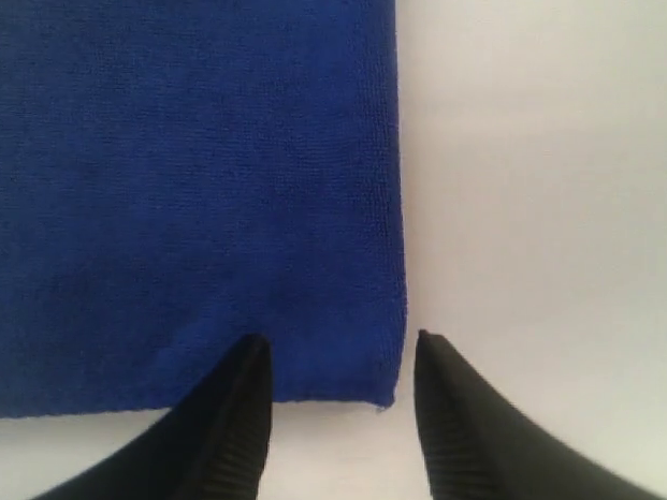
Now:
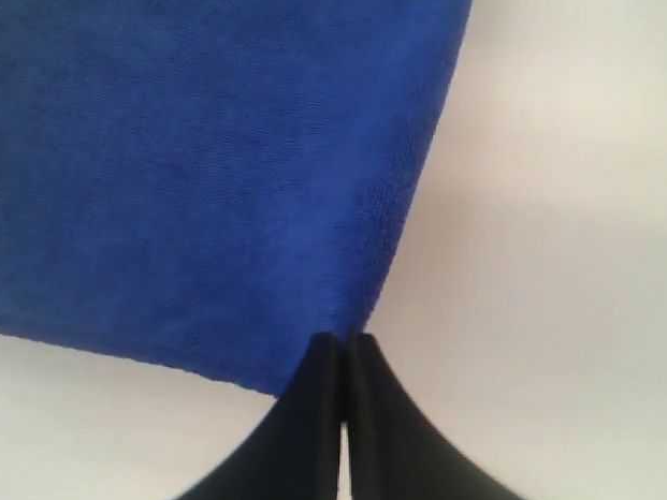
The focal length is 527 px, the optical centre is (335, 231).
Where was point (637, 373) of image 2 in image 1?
[662, 307]
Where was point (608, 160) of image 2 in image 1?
[592, 77]
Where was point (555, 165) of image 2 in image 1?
[536, 94]
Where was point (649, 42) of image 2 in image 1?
out of view
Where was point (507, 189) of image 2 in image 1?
[488, 130]
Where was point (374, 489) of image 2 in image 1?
on the gripper
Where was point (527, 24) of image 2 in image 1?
out of view
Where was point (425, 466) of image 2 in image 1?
on the gripper
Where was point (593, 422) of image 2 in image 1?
[625, 369]
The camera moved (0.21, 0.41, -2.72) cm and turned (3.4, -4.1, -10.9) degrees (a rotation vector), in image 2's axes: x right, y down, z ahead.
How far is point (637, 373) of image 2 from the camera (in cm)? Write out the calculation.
Same point in image 1: (662, 307)
Lens distortion: small
With the camera's turn undone = (662, 307) rotated by (-3.4, 4.1, 10.9) degrees = (697, 412)
Disparity in x = 697 - 637 = 60 px
Pixels from centre = 697 - 335 = 362 px
Depth = (focal length × move right - pixels from centre × move ahead) / disparity = (527 × 0.21 - 362 × (-2.72)) / 60 = (110.67 - (-984.64)) / 60 = 1095.31 / 60 = 18.3 cm
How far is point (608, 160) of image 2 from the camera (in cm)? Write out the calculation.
Same point in image 1: (592, 77)
Lens distortion: small
With the camera's turn undone = (592, 77) rotated by (-3.4, 4.1, 10.9) degrees = (659, 161)
Disparity in x = 659 - 608 = 51 px
Pixels from centre = 659 - 335 = 324 px
Depth = (focal length × move right - pixels from centre × move ahead) / disparity = (527 × 0.21 - 324 × (-2.72)) / 51 = (110.67 - (-881.28)) / 51 = 991.95 / 51 = 19.4 cm
